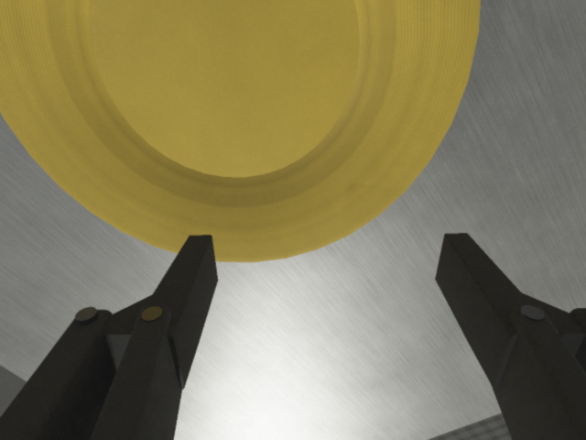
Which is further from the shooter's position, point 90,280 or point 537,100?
point 90,280

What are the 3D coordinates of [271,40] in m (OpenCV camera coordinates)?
(-0.009, -0.074, 0.154)

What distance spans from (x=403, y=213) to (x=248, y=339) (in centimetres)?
12.9

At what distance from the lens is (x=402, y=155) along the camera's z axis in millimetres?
166

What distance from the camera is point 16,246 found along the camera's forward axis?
0.214 metres

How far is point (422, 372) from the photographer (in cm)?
25.5

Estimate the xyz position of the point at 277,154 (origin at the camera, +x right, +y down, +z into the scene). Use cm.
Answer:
(-0.7, -3.1, 17.8)

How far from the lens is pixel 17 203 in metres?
0.200

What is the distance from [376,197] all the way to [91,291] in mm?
180

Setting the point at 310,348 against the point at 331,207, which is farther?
the point at 310,348

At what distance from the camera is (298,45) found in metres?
0.155

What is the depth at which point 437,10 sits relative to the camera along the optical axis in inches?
5.47

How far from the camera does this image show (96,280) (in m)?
0.224

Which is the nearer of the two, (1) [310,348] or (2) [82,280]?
(2) [82,280]

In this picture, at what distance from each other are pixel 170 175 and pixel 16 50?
0.252 ft

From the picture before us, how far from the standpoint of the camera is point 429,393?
0.869 ft

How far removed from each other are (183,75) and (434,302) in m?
0.185
